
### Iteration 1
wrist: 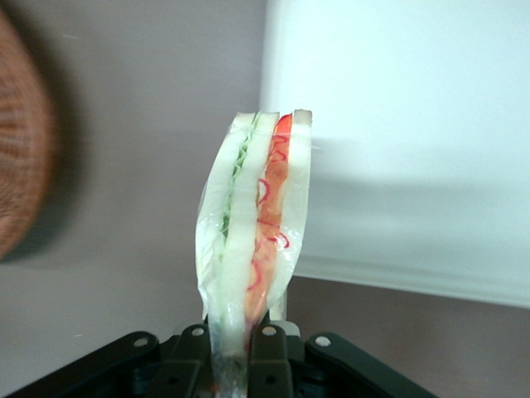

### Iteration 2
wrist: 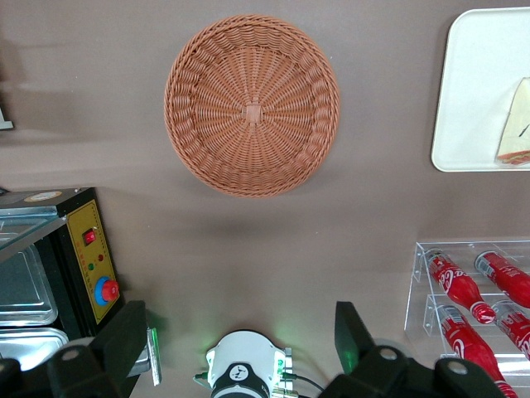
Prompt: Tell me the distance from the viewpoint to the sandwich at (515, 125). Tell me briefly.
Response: 22.4 inches, roughly.

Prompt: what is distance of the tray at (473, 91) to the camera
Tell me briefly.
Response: 21.8 inches or so.

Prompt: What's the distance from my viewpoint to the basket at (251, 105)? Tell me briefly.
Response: 22.6 inches.

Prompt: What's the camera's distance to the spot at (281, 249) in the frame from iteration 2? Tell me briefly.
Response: 26.5 inches or so.

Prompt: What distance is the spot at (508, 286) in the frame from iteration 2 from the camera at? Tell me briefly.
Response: Somewhere near 22.5 inches.

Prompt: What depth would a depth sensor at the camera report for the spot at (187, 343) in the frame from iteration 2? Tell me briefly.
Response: 30.2 inches.

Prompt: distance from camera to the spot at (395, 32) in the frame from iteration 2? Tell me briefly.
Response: The camera is 21.0 inches from the spot at (395, 32) in the frame from iteration 2.

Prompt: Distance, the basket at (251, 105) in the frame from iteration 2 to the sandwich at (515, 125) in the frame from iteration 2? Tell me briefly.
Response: approx 18.6 inches

